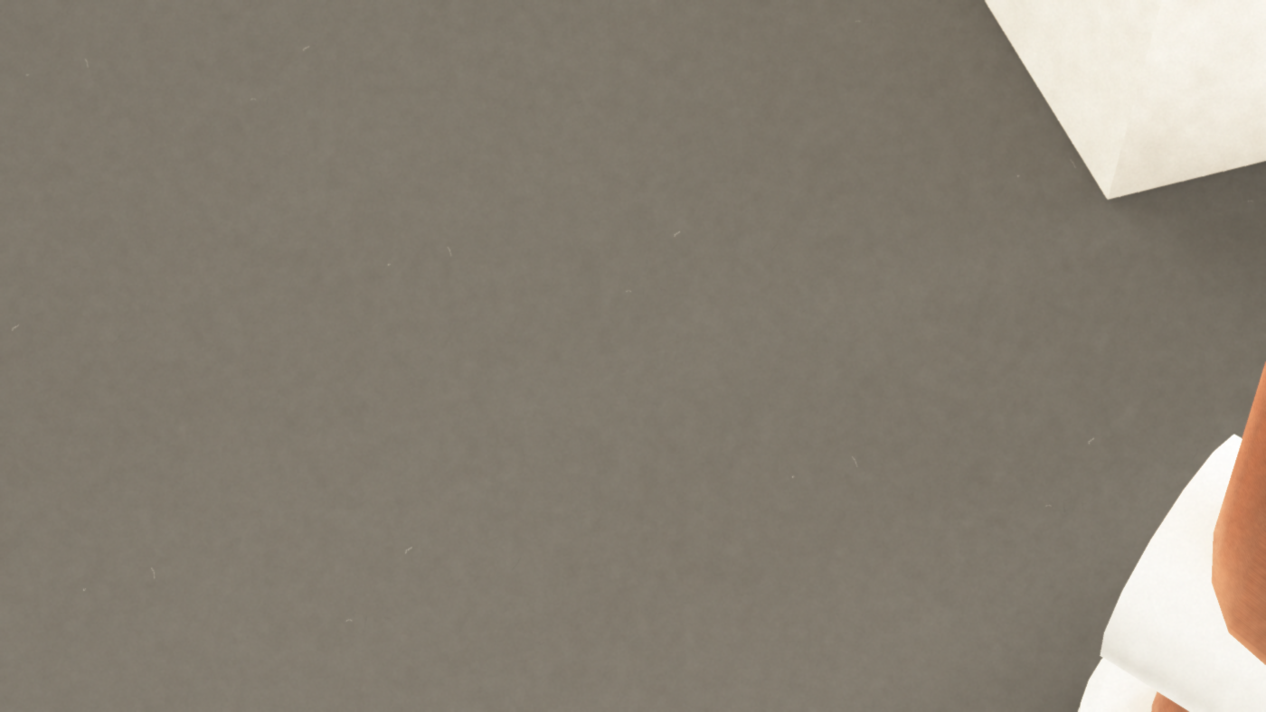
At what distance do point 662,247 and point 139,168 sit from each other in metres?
0.18

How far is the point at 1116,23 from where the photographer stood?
853 mm

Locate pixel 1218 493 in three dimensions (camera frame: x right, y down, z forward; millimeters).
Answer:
(148, 35, 655)

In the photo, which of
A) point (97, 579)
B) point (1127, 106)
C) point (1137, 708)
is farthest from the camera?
point (1127, 106)

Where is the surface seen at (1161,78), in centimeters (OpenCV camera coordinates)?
(17.3, -9.1, 85.0)

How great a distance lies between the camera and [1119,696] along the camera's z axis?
726 mm

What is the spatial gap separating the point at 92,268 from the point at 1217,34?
1.234 ft

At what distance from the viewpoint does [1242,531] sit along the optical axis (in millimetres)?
615

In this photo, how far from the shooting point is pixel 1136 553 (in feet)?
2.62

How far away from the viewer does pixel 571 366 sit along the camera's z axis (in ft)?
2.75

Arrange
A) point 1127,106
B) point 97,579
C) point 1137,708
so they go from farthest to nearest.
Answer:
point 1127,106
point 97,579
point 1137,708

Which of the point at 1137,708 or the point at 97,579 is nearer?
the point at 1137,708

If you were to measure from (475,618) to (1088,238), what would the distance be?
257mm

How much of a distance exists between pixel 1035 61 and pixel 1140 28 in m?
0.09

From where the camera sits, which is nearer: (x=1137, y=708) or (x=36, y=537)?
(x=1137, y=708)

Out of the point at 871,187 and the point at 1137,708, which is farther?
the point at 871,187

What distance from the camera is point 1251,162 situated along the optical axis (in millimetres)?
904

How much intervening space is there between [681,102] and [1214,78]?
0.18m

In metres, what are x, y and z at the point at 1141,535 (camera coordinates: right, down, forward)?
(0.158, 0.056, 0.804)

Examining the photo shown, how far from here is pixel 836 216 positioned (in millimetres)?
882

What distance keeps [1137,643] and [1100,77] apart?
0.27 metres

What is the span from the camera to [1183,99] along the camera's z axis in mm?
863

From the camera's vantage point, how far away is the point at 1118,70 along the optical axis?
0.86 m
